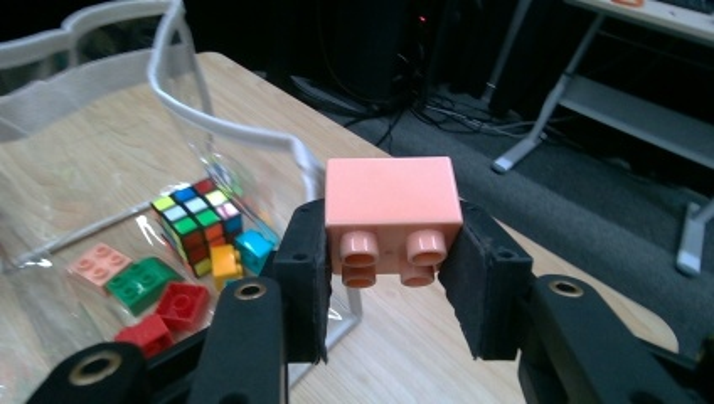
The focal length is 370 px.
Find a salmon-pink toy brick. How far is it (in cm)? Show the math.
Position in the image: (393, 207)
Endpoints: (325, 223), (462, 221)
Span in the image = sqrt((462 - 325)^2 + (223 - 221)^2) = 137 px
Physical span ≈ 3.1 cm
Distance = focal length * physical span / span in the image = 370 * 3.1 / 137 = 8.4 cm
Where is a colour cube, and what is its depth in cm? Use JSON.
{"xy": [199, 217], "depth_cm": 31.0}
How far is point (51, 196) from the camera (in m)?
0.382
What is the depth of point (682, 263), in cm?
132.6
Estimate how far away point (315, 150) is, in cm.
50.0
